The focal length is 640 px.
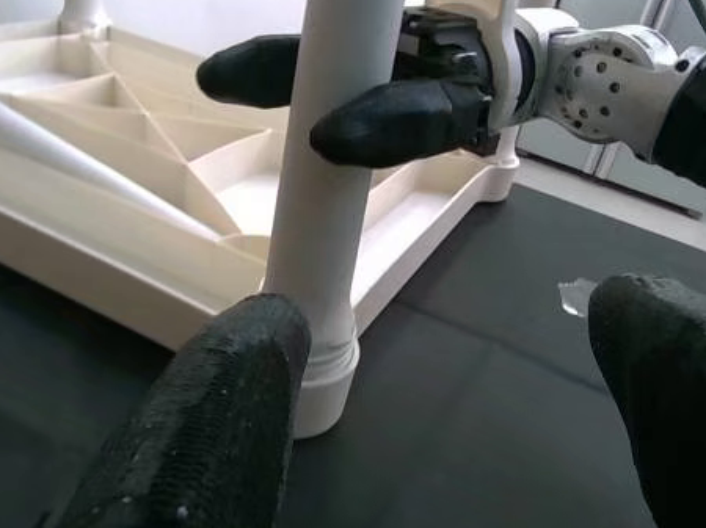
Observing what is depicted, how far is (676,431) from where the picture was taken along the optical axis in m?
0.072

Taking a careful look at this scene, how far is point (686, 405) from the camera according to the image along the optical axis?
2.77 inches

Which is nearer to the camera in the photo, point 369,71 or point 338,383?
point 369,71

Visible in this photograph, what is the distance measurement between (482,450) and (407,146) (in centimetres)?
17.5

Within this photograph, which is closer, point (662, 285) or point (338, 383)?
point (662, 285)

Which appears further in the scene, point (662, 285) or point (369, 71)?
point (369, 71)

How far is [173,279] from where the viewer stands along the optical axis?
313 mm

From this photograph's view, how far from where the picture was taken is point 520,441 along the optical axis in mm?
334

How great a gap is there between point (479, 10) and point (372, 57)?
0.297 ft

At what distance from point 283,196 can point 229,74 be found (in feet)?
0.186

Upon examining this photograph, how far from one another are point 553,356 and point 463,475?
0.128 m

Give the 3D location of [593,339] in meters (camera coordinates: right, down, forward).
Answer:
(0.039, 0.012, 0.102)

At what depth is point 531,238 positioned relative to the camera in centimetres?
55.0

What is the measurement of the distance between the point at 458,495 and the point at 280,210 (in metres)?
0.157

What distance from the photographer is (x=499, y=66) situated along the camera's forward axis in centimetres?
28.7

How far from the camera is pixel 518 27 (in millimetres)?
311

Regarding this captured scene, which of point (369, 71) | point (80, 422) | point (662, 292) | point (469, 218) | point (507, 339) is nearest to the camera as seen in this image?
point (662, 292)

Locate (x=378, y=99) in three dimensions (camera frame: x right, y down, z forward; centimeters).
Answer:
(0.9, -5.6, 21.6)

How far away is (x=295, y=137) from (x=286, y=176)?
0.017m

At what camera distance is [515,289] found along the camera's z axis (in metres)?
0.466

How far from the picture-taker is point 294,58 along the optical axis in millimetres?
267

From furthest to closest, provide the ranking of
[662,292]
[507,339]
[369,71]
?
[507,339] → [369,71] → [662,292]

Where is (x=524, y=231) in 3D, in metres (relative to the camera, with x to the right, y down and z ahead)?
(0.153, -0.029, 0.559)
